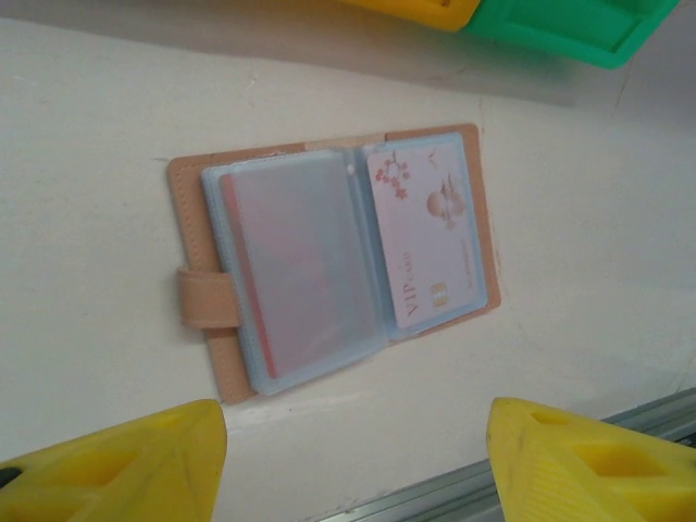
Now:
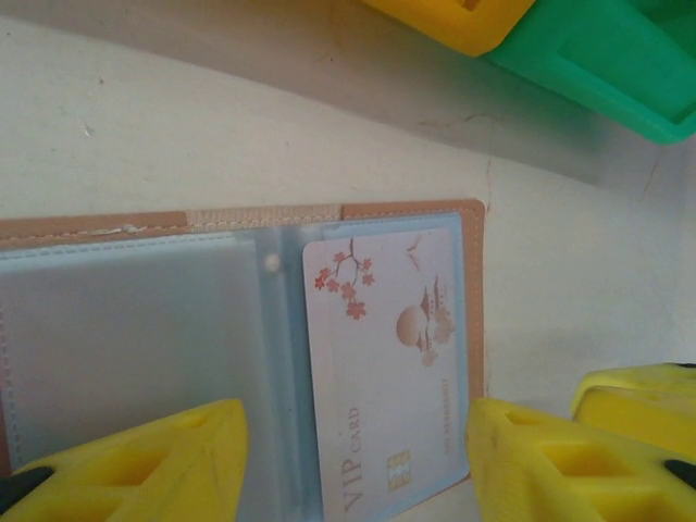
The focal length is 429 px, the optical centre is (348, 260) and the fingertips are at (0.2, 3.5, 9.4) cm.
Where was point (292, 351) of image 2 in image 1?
[367, 217]
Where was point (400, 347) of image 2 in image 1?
[431, 217]
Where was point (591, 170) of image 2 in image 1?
[564, 97]
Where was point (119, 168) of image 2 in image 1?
[268, 122]
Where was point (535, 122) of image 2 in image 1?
[513, 67]
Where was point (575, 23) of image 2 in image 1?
[513, 0]
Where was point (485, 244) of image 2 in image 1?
[482, 152]
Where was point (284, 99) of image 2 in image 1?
[345, 75]
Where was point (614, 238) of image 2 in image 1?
[590, 145]
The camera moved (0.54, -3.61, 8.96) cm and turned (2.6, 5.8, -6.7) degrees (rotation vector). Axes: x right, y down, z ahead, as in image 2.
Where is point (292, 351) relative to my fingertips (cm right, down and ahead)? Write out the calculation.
In image 1: (367, 217)
Lens distortion: small
Corrected for the turn = (367, 217) rotated by (-2.6, -5.8, 6.7) degrees = (327, 237)
Disparity in y = 237 - 351 = -114 px
Pixels from centre = 237 - 260 = -23 px
Depth = (focal length * move down - pixels from centre * move ahead) / disparity = (429 * (-3.61) - (-23) * 8.96) / (-114) = (-1548.69 - (-206.08)) / (-114) = -1342.61 / (-114) = 11.8 cm
Right of the camera = (x - centre x) * depth / focal length = (292 - 348) * 11.8 / 429 = -1.5 cm
Down from the camera = (y - centre y) * depth / focal length = (351 - 260) * 11.8 / 429 = 2.5 cm
Offset = (right, down, depth) - fingertips = (-1.5, 2.5, 11.8) - (0.2, 3.5, 9.4) = (-1.7, -1.0, 2.4) cm
Would the fingertips close on that exact spot? no
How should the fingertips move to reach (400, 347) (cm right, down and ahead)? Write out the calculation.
In image 1: (431, 217)
Lens distortion: small
Corrected for the turn = (431, 217) rotated by (-2.6, -5.8, 6.7) degrees = (390, 244)
Disparity in y = 244 - 347 = -103 px
Pixels from centre = 244 - 260 = -16 px
Depth = (focal length * move down - pixels from centre * move ahead) / disparity = (429 * (-3.61) - (-16) * 8.96) / (-103) = (-1548.69 - (-143.36)) / (-103) = -1405.33 / (-103) = 13.6 cm
Right of the camera = (x - centre x) * depth / focal length = (400 - 348) * 13.6 / 429 = 1.6 cm
Down from the camera = (y - centre y) * depth / focal length = (347 - 260) * 13.6 / 429 = 2.8 cm
Offset = (right, down, depth) - fingertips = (1.6, 2.8, 13.6) - (0.2, 3.5, 9.4) = (1.4, -0.7, 4.2) cm
Would the fingertips close on that exact spot? no
